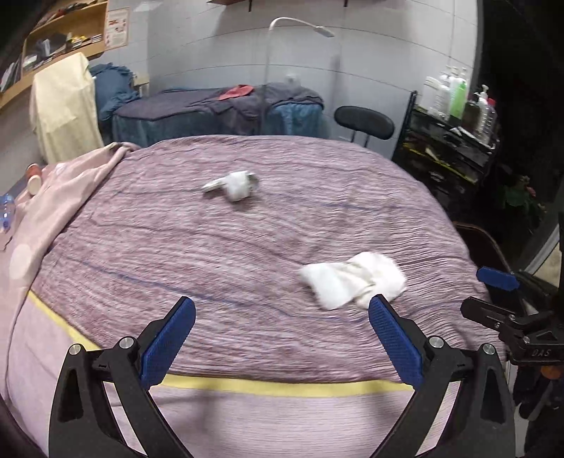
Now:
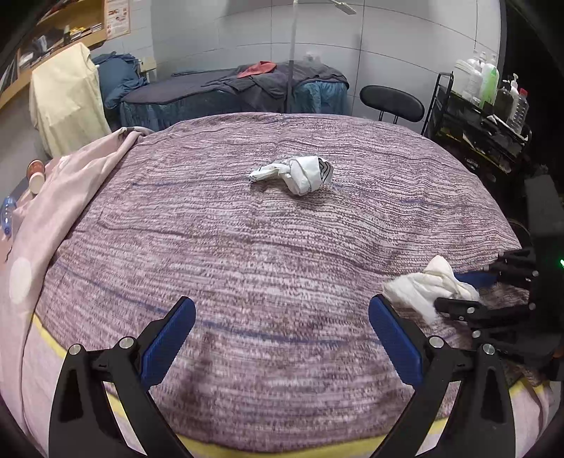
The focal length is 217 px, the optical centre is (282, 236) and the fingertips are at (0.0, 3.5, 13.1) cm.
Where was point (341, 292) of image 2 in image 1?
[254, 269]
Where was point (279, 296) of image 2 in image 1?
[204, 267]
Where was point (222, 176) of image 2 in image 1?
[185, 188]
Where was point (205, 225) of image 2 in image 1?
[166, 222]
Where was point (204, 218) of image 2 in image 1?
[167, 217]
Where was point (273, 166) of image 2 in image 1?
[219, 180]
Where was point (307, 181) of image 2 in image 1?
[238, 190]
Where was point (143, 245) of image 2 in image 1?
[122, 236]
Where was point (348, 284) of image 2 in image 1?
[261, 265]
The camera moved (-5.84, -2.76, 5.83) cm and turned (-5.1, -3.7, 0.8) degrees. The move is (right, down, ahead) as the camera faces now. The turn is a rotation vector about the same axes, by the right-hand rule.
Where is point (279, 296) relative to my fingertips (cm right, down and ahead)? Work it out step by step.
In image 1: (204, 267)
Lens distortion: too large to triangulate
Depth by eye ≈ 14.3 cm
Right of the camera = (x - centre x) · depth / focal length = (279 - 282) · 14.3 / 217 = -0.2 cm
Down from the camera = (y - centre y) · depth / focal length = (296 - 236) · 14.3 / 217 = 4.0 cm
From the fingertips = (right, down, depth) - fingertips = (-0.2, 4.0, 14.3) - (0.0, 3.5, 13.1) = (-0.2, 0.5, 1.2) cm
Would closing now pinch that exact spot? maybe
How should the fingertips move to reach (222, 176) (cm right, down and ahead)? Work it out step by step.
In image 1: (185, 188)
Lens distortion: too large to triangulate
Depth by eye ≈ 24.3 cm
Right of the camera ≈ -7.2 cm
Down from the camera ≈ -7.1 cm
From the fingertips = (right, down, depth) - fingertips = (-7.2, -7.1, 24.3) - (0.0, 3.5, 13.1) = (-7.2, -10.6, 11.2) cm
Would closing now pinch that exact spot? no
